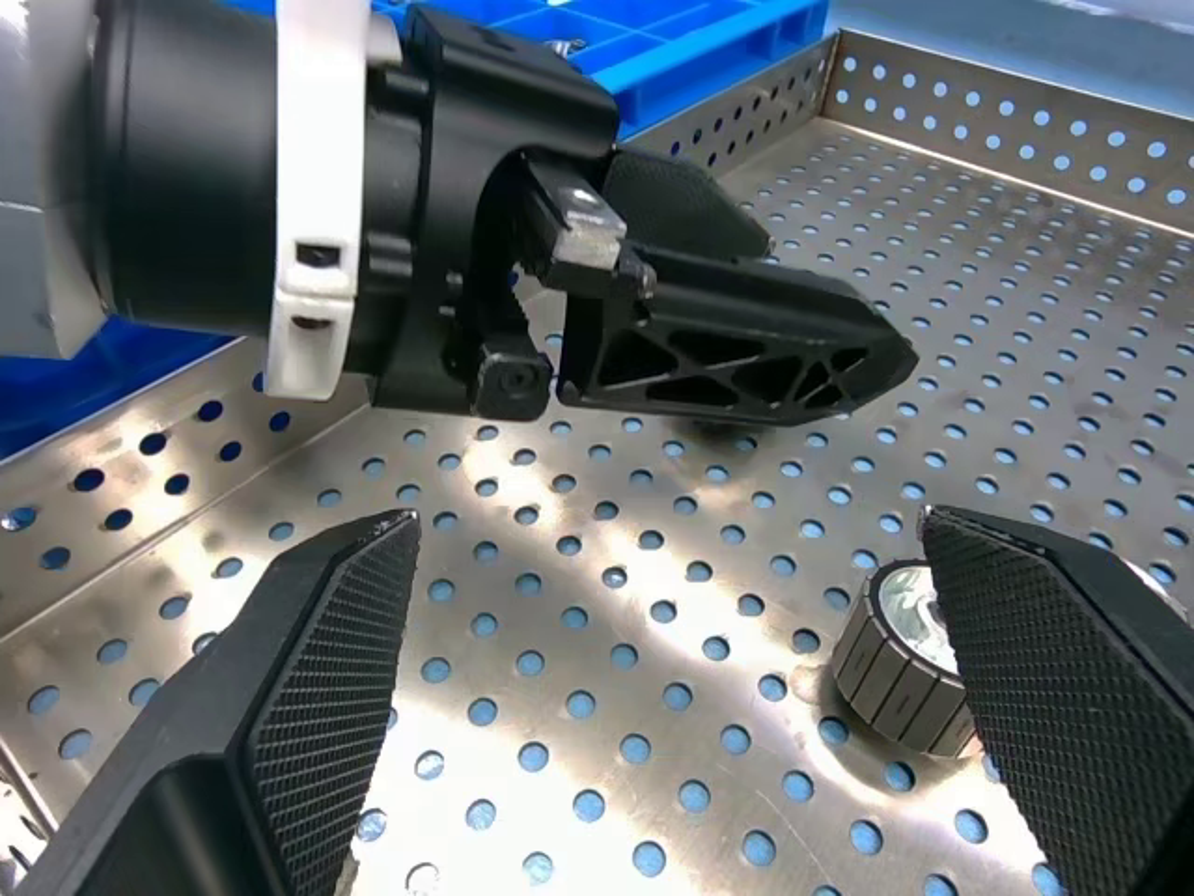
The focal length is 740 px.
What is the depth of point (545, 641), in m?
0.192
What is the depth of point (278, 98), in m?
0.096
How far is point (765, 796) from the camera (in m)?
0.167
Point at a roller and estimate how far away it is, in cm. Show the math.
Position in the image: (896, 644)
Edges: (869, 581), (920, 753)
Size in pixels = √((920 - 869)² + (753 - 581)²) = 179 px
Physical size ≈ 4.1 cm
Depth = focal length × physical size / size in pixels = 740 × 4.1 / 179 = 16.9 cm
